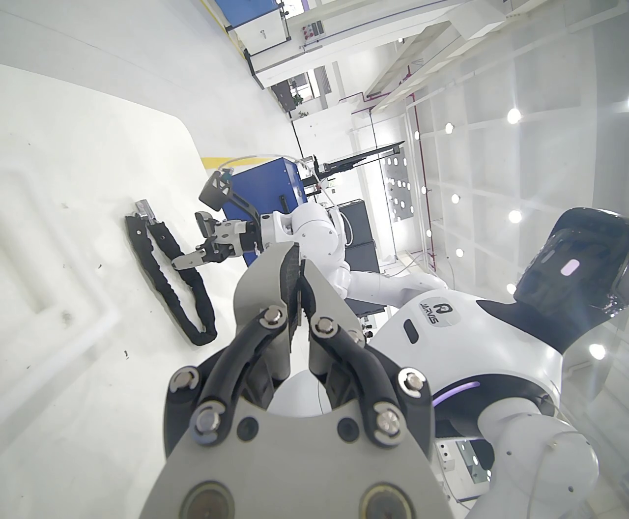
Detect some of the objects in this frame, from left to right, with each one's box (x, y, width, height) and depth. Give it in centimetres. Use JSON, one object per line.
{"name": "blue cabinet", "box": [216, 0, 63, 28], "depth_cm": 334.5}
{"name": "blue cabinet", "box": [224, 158, 83, 107], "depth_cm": 91.6}
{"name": "black cabinet", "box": [271, 81, 25, 32], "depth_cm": 582.8}
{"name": "black cabinet", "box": [339, 200, 45, 117], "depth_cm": 408.2}

